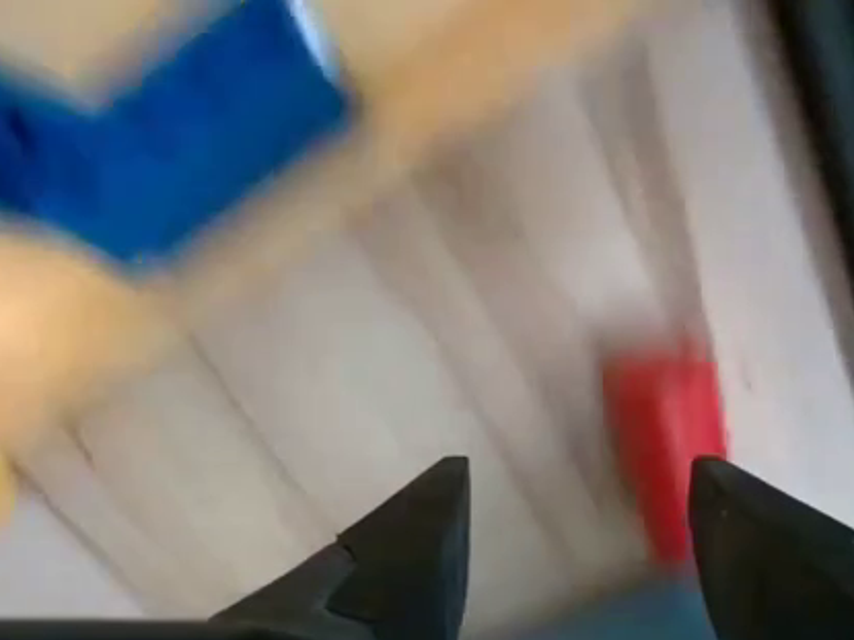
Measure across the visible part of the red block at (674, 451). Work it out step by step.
True size ≈ 3.4 cm
Endpoints: (615, 462), (724, 442)
Apparent size = √((724 - 615)² + (462 - 442)²) = 111 px
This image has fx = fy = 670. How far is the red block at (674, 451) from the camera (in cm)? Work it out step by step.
Distance from the camera = focal length · true size / apparent size = 670 · 3.4 / 111 = 20.5 cm
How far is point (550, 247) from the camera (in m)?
0.18
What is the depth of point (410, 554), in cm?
7.2
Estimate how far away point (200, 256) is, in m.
0.17
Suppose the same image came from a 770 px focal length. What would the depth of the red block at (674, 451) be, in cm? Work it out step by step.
Distance from the camera = focal length · true size / apparent size = 770 · 3.4 / 111 = 23.6 cm
